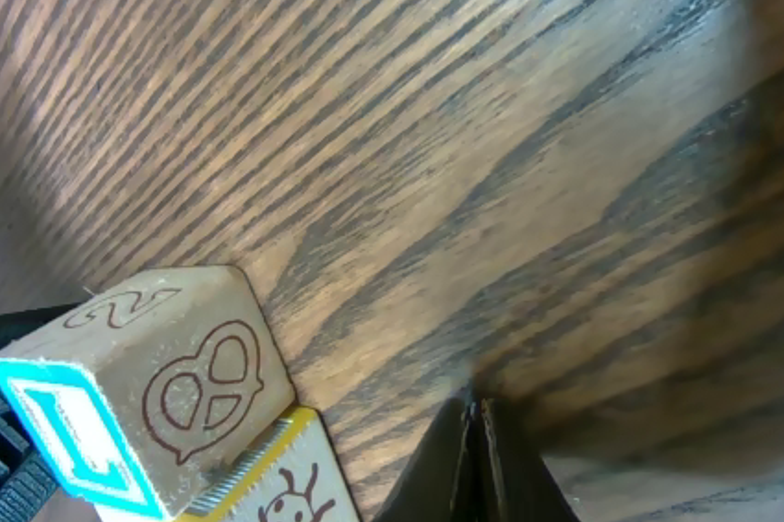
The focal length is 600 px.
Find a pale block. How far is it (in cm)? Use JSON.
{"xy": [144, 386], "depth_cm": 8.9}
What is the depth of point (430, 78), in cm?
7.6
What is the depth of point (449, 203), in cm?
8.2
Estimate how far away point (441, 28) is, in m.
0.07
